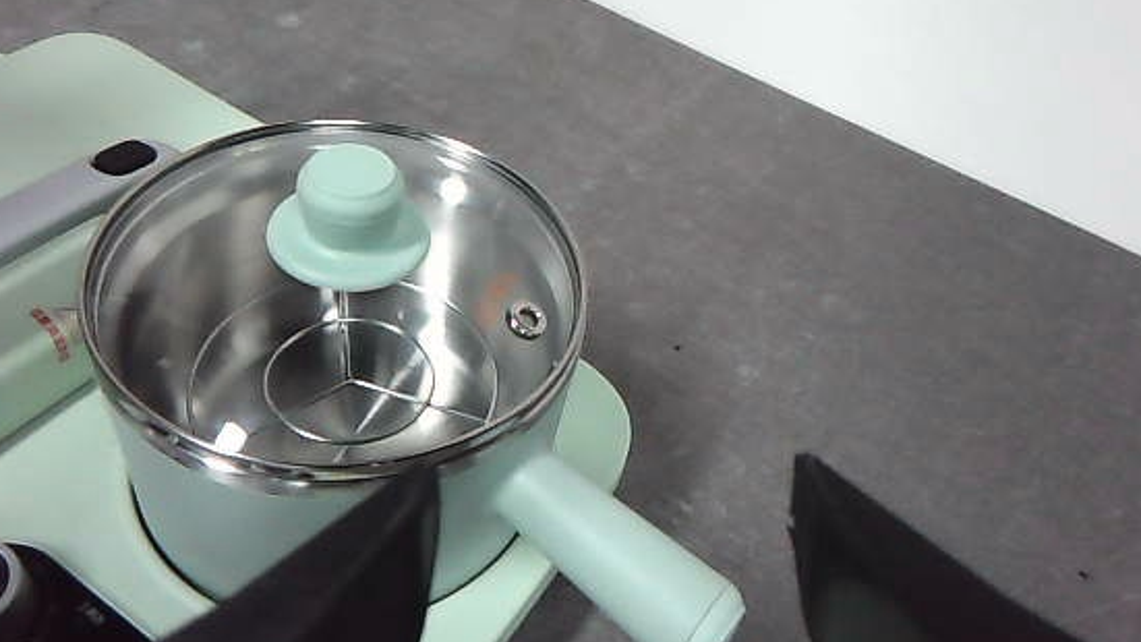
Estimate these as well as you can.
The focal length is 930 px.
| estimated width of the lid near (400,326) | 15 centimeters |
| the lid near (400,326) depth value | 34 centimeters |
